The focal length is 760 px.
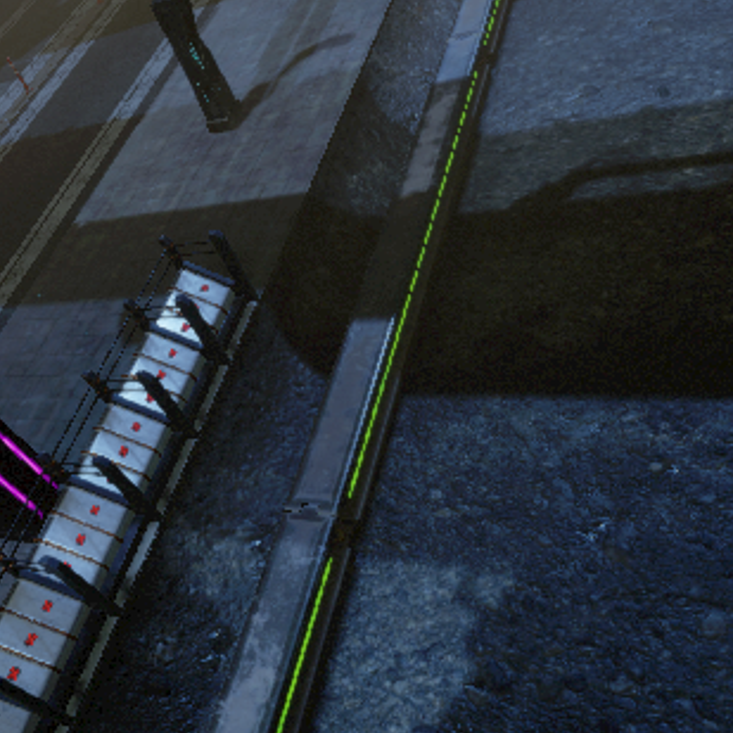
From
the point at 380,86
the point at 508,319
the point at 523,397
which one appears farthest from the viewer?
the point at 380,86

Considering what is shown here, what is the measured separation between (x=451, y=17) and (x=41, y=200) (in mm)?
9258

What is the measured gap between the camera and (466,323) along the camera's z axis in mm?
10893

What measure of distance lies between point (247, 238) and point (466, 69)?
200 inches

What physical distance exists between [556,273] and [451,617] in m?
5.17

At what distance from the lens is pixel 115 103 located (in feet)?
56.3

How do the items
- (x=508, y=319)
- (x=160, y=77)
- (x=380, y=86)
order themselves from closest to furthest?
(x=508, y=319) → (x=380, y=86) → (x=160, y=77)

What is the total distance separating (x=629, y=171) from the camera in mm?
11953

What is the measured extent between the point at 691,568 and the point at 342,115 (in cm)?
933

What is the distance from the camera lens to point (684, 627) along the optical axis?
7452 mm

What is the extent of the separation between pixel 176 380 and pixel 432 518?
368 cm

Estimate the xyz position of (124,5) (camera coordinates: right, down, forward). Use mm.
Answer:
(-6891, -10033, 21306)

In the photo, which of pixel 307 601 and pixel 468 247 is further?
pixel 468 247

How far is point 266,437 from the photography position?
395 inches

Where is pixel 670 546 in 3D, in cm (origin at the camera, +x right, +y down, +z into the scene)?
(301, 186, 801)

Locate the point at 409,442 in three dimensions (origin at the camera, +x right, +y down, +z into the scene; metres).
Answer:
(0.49, 1.00, 9.81)

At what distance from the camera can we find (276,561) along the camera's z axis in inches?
327

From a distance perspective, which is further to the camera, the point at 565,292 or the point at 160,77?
the point at 160,77

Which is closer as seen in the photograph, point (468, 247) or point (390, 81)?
point (468, 247)

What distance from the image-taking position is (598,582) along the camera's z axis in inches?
313

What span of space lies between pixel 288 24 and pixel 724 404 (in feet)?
40.5

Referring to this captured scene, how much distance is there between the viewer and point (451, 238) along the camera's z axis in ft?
40.0

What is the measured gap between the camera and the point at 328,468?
29.4 feet
